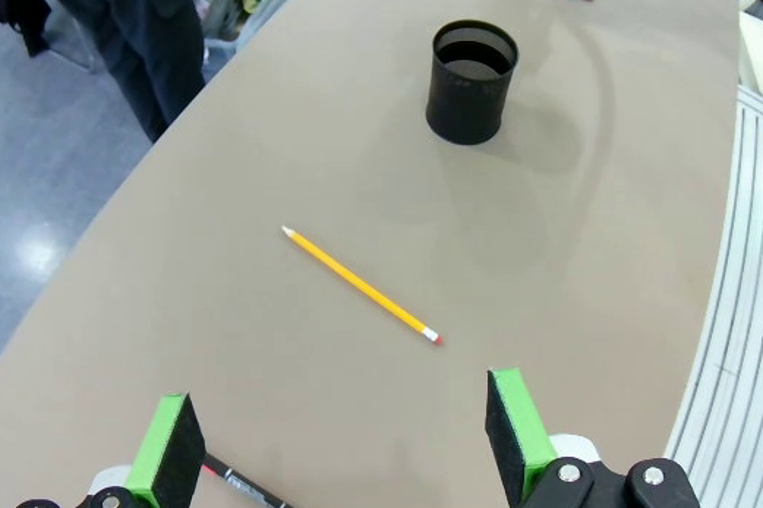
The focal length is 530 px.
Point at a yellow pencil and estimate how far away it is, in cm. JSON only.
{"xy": [295, 236], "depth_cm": 50.1}
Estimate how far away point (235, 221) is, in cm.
51.9
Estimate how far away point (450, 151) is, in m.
0.53
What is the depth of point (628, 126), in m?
0.53
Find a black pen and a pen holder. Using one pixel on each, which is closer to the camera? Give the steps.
Black pen: at (278, 507), depth ≈ 39.1 cm
Pen holder: at (473, 53), depth ≈ 50.4 cm
Depths: 39.1 < 50.4
Answer: black pen
